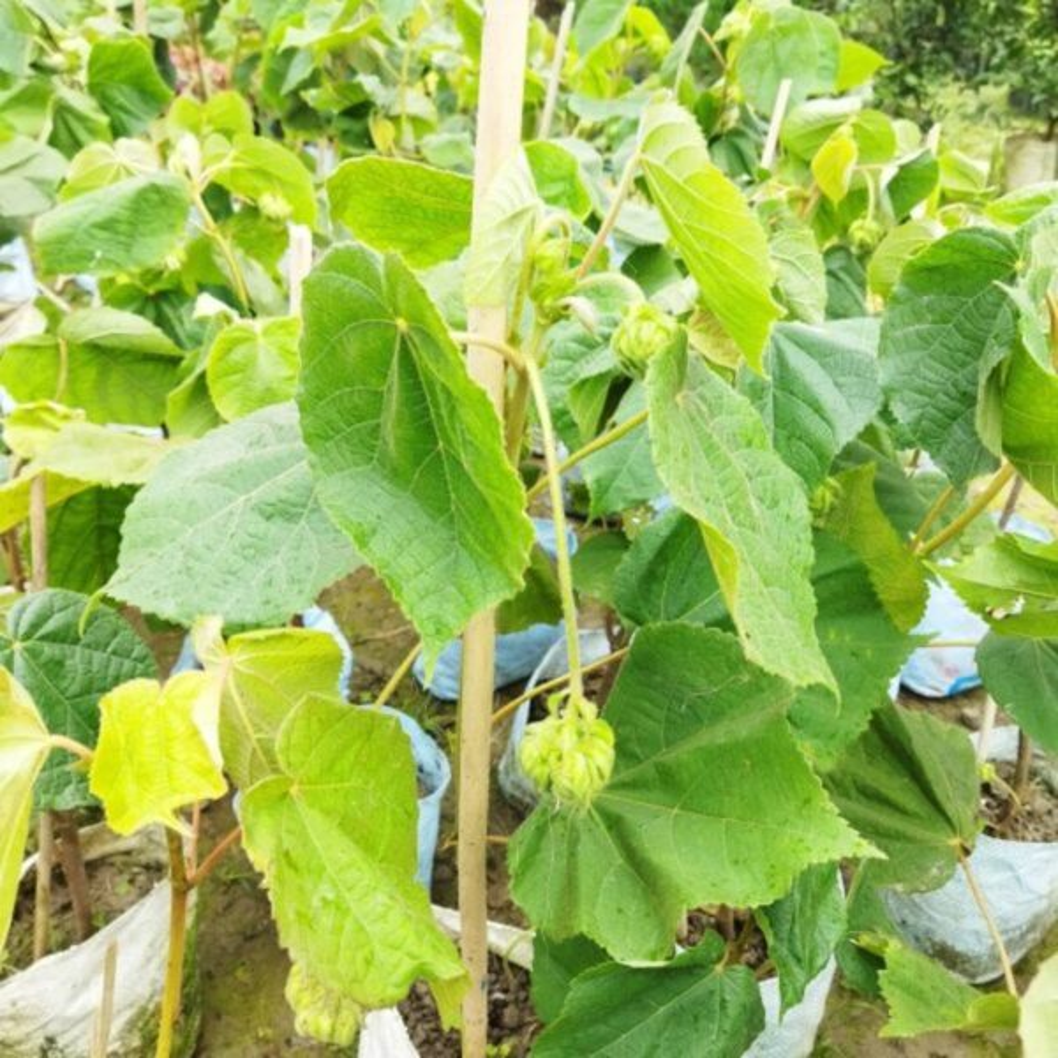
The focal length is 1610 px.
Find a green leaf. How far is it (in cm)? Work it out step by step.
Location: (406, 445)
Opposite edges: (335, 251), (469, 618)
Size in pixels = sqrt((469 - 335)^2 + (618 - 251)^2) = 391 px
Real size: about 18.0 cm
Depth = focal length * real size / size in pixels = 1610 * 18.0 / 391 = 74.1 cm
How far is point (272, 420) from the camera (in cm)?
85.3
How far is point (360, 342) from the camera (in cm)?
74.8
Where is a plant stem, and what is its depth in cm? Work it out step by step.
Location: (561, 526)
Opposite edges: (533, 357), (579, 699)
Size in pixels = sqrt((579 - 533)^2 + (699 - 357)^2) = 345 px
Real size: about 16.4 cm
Depth = focal length * real size / size in pixels = 1610 * 16.4 / 345 = 76.5 cm
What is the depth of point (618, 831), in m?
0.93
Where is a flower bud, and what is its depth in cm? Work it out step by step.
Location: (642, 337)
Opposite edges: (623, 369), (660, 309)
Size in pixels = sqrt((660 - 623)^2 + (369 - 309)^2) = 70 px
Real size: about 3.4 cm
Depth = focal length * real size / size in pixels = 1610 * 3.4 / 70 = 78.2 cm
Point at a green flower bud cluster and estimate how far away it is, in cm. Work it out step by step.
Location: (570, 752)
Opposite edges: (570, 699), (570, 803)
Size in pixels = 803 - 699 = 104 px
Real size: about 4.9 cm
Depth = focal length * real size / size in pixels = 1610 * 4.9 / 104 = 75.9 cm
